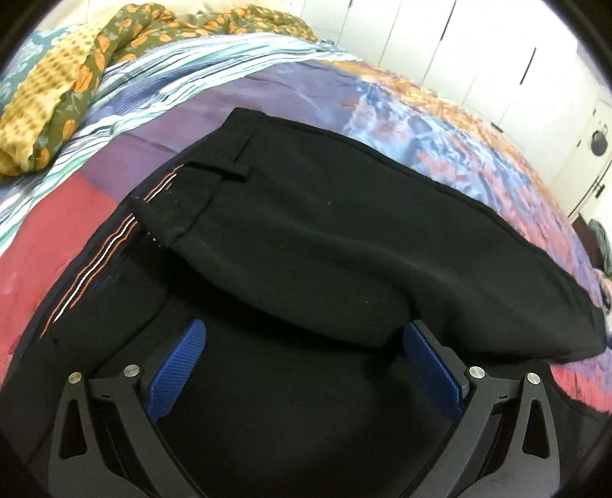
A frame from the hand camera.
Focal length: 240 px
In three-dimensional space, how far apart are the surface at x=273, y=241 and the surface at x=497, y=179?
A. 169.0 cm
B. 89.8 cm
C. 47.7 cm
D. 25.4 cm
C
For the surface at x=326, y=255 and the surface at x=216, y=358, which is farther from the camera?
A. the surface at x=216, y=358
B. the surface at x=326, y=255
B
Guess how far the surface at x=258, y=181 is from the lens.
A. 9.3 cm
B. 14.8 cm
B
Estimate depth: the surface at x=273, y=241.
A. 11.6 cm
B. 18.6 cm
A
How big is the depth gap between the surface at x=497, y=179 and the surface at x=340, y=311?
A. 23.0 cm
B. 11.0 cm
A
In three-dimensional space, how far apart are the surface at x=326, y=255 and the surface at x=340, y=311?
A. 2.9 cm
B. 1.6 cm
C. 0.9 cm
D. 5.2 cm
A
Say the depth of the surface at x=254, y=408.
A. 8.2 cm
B. 3.8 cm
A
